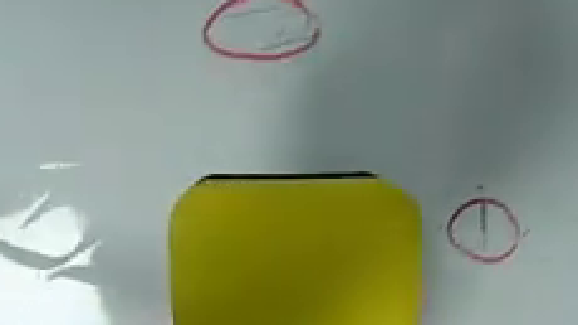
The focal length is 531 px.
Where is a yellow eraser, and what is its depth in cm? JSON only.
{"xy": [297, 301], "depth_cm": 9.0}
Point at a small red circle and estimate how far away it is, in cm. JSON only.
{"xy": [483, 230], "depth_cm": 19.6}
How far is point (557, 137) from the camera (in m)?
0.20
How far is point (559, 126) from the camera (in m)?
0.20
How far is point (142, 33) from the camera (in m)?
0.18
